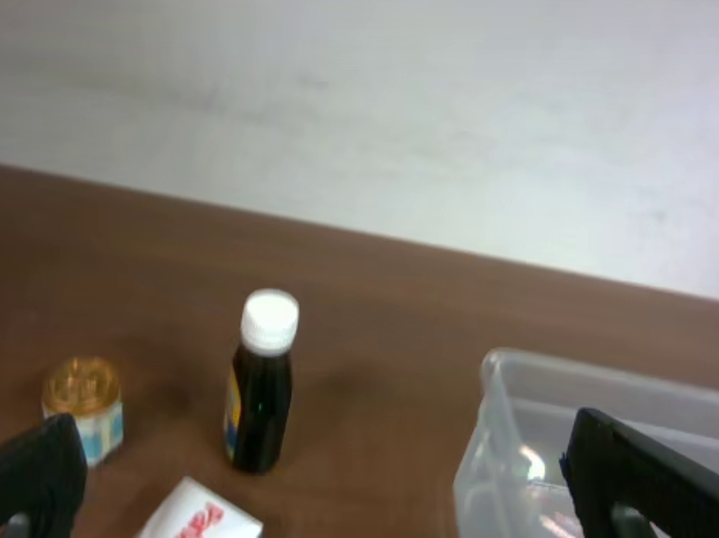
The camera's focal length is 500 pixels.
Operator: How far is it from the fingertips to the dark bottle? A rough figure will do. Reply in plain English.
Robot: It's 191 mm.
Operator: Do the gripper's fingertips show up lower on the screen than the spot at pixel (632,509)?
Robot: No.
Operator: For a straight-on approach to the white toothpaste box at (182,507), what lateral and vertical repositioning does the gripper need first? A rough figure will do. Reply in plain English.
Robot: Shift it 74 mm to the left and 149 mm down.
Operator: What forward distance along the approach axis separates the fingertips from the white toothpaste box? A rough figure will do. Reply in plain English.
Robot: Around 99 mm forward.
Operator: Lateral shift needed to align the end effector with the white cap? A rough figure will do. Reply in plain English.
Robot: Approximately 32 mm to the left.
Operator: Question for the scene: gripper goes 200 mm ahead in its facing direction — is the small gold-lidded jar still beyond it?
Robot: No
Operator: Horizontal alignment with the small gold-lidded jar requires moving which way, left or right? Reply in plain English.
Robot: Left!
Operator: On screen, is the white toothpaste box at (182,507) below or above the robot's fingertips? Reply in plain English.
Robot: The white toothpaste box at (182,507) appears below the robot's fingertips in the image.
